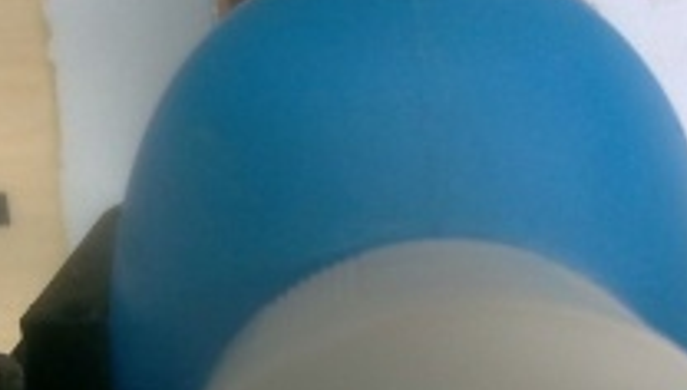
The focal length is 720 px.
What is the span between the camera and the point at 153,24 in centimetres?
42.6

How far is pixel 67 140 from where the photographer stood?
0.439 meters

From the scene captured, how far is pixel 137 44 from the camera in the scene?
428mm

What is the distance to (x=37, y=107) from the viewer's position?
0.444 meters

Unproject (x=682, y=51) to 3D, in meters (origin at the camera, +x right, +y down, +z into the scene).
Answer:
(0.192, -0.082, 0.422)

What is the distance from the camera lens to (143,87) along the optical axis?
1.419ft

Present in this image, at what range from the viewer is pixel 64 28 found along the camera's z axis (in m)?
0.426

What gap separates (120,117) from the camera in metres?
0.436

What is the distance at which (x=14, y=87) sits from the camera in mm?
442

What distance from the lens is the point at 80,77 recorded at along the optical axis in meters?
0.431

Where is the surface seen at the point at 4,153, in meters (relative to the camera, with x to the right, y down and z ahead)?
(-0.218, -0.027, 0.451)
